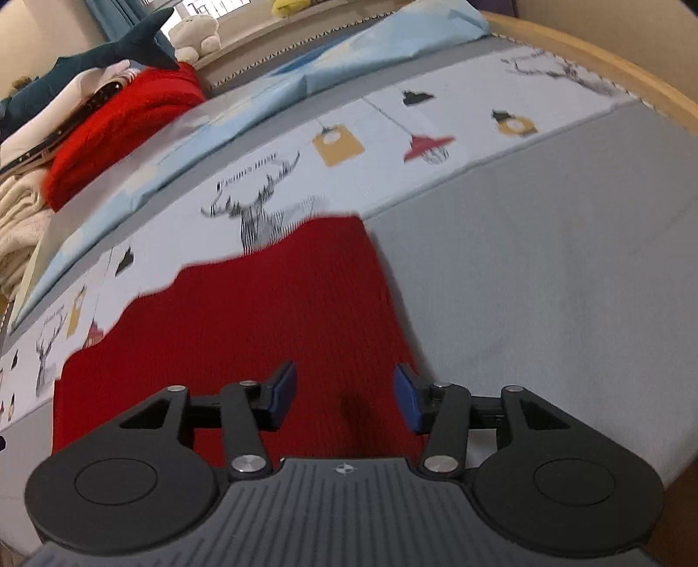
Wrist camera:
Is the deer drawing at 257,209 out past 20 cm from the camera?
yes

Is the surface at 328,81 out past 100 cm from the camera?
no

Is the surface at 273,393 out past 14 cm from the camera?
no

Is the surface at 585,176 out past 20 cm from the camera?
yes

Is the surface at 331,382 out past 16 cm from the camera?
yes

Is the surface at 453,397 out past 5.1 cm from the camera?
yes

